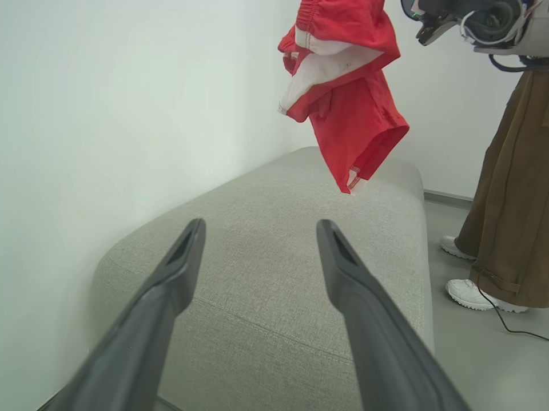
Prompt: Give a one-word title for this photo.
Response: Robotics

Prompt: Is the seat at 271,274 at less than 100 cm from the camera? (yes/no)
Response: Yes

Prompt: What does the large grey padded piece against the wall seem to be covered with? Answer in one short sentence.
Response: It seems to be covered in woven fabric.

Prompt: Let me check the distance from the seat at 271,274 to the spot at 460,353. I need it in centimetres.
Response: 68.3 cm

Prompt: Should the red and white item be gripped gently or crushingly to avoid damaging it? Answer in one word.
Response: Gently

